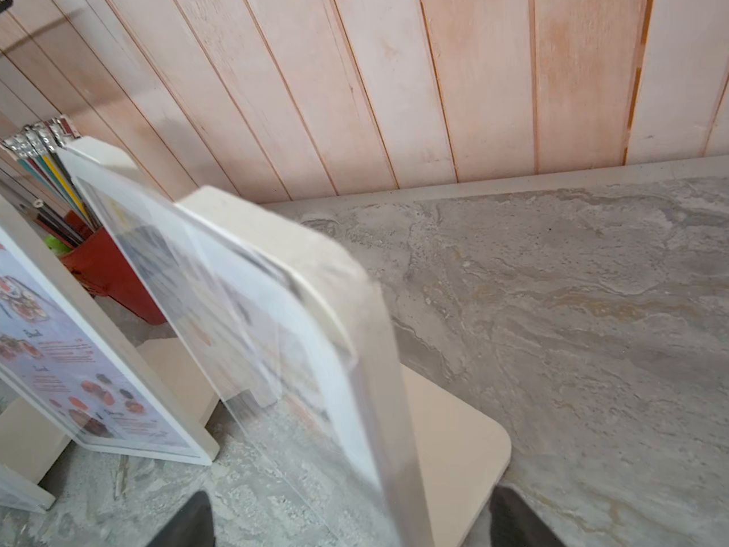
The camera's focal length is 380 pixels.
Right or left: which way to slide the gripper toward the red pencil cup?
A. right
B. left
B
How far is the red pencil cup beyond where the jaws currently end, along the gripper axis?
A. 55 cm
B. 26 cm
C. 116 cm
B
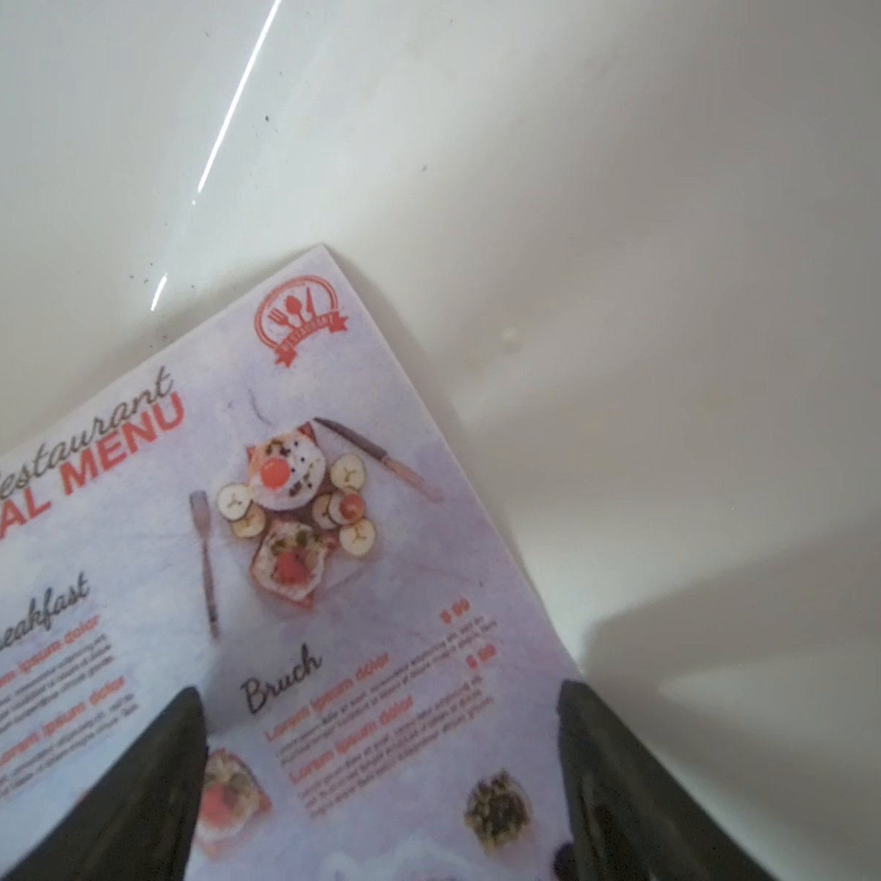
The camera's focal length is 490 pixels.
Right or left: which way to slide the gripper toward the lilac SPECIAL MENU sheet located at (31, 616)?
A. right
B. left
B
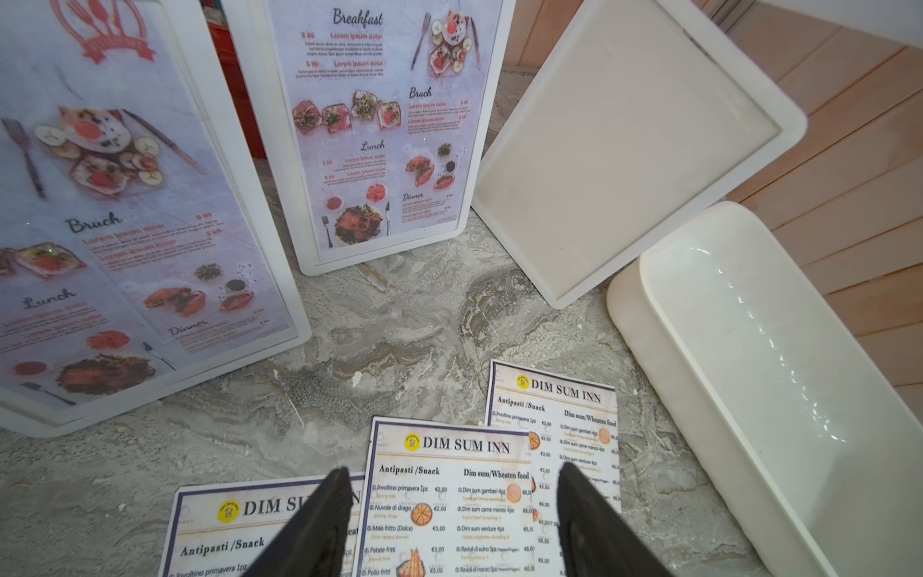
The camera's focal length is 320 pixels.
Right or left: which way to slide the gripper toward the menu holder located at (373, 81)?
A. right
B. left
B
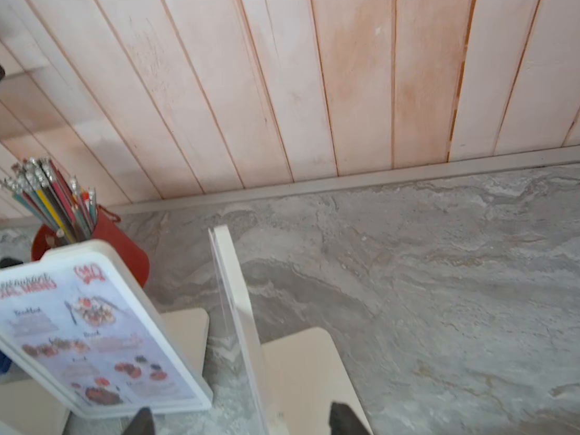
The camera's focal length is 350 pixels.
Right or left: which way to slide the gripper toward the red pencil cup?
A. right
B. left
B
